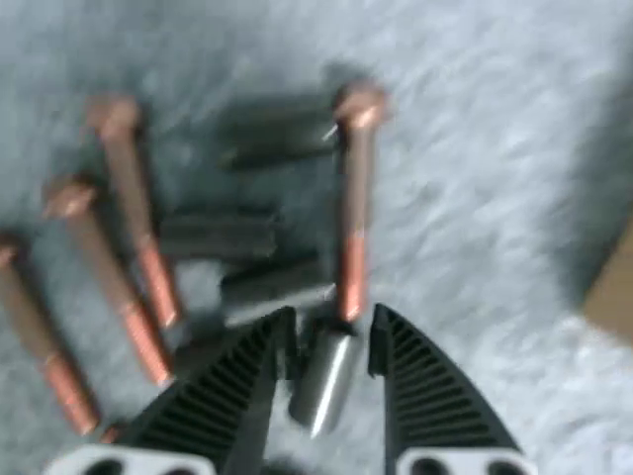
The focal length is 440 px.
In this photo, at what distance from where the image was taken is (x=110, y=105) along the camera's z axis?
0.138 m

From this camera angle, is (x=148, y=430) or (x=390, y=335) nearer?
(x=148, y=430)

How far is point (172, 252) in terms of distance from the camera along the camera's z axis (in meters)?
0.138

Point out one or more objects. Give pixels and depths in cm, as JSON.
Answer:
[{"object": "grey sleeve", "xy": [321, 381], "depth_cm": 14.5}]

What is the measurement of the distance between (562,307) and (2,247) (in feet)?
0.607

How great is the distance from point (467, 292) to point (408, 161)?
4.8 cm

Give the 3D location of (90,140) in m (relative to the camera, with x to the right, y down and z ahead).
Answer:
(-0.078, -0.032, 0.147)

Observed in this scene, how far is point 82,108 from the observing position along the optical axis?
0.481 ft

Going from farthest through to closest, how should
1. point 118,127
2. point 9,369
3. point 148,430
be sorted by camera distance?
1. point 9,369
2. point 118,127
3. point 148,430

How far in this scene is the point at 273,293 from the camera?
5.44 inches

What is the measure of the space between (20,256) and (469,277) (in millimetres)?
150

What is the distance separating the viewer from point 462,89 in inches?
5.74

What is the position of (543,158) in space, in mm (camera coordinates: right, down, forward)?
(71, -26, 147)

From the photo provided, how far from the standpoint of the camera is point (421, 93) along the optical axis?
5.74 inches

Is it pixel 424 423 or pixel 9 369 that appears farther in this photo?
pixel 9 369

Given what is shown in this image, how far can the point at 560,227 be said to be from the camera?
149 mm

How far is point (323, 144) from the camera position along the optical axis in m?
0.136

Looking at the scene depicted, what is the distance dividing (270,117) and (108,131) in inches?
1.91
